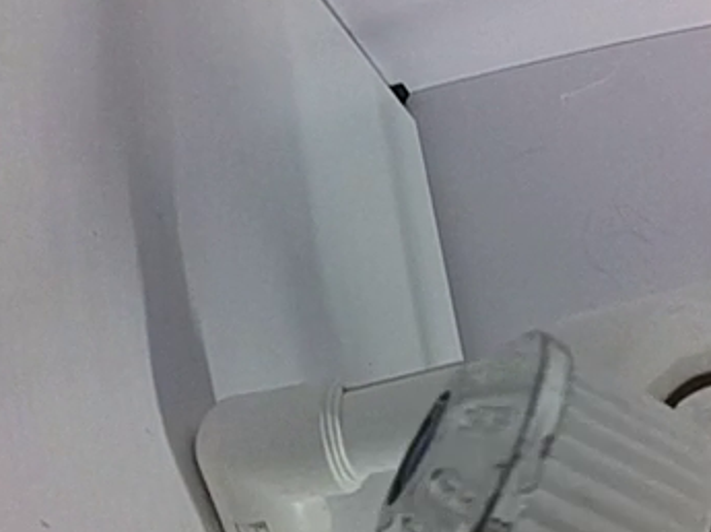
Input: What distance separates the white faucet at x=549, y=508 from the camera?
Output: 7.2 centimetres
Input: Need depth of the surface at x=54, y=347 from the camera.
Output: 16.2 centimetres
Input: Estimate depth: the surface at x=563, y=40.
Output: 68.9 centimetres
